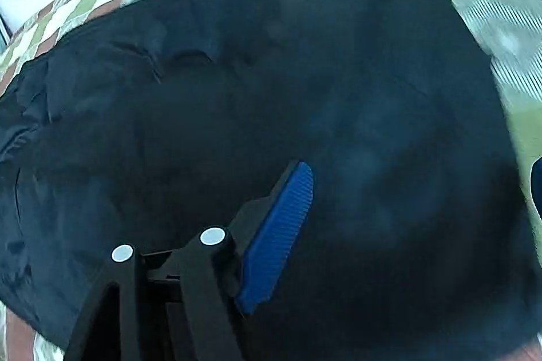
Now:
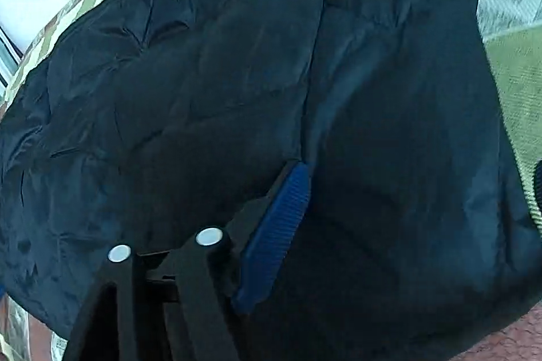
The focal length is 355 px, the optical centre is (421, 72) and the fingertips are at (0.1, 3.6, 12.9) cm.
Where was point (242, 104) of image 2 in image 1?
[277, 149]
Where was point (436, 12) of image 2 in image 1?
[464, 79]
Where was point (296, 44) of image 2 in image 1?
[331, 98]
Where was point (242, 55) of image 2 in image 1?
[278, 100]
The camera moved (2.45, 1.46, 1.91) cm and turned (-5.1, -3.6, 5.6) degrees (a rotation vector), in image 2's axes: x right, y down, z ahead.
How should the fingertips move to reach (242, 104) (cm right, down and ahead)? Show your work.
Match in image 1: (277, 149)
Lens distortion: too large to triangulate
Depth by eye ≈ 15.1 cm
Right of the camera ≈ -8.4 cm
Down from the camera ≈ 1.5 cm
Offset = (right, down, depth) - fingertips = (-8.4, 1.5, 15.1) - (0.1, 3.6, 12.9) = (-8.5, -2.1, 2.2) cm
If I closed now, would that point be between the fingertips? no
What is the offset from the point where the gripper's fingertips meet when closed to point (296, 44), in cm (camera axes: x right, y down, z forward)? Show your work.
Match in image 1: (331, 98)
Lens distortion: small
With the camera's turn undone = (331, 98) rotated by (5.1, 3.6, -5.6) degrees = (356, 74)
Disparity in x = 356 - 296 = 60 px
Pixels from centre = 356 - 421 = -65 px
Depth = (focal length · move right - pixels from centre · move ahead) / disparity = (355 · 2.45 - (-65) · 1.91) / 60 = (869.75 - (-124.15)) / 60 = 993.9 / 60 = 16.6 cm
Right of the camera ≈ -6.2 cm
Down from the camera ≈ -1.4 cm
Offset = (right, down, depth) - fingertips = (-6.2, -1.4, 16.6) - (0.1, 3.6, 12.9) = (-6.3, -5.0, 3.7) cm
If I closed now, would that point be between the fingertips? no
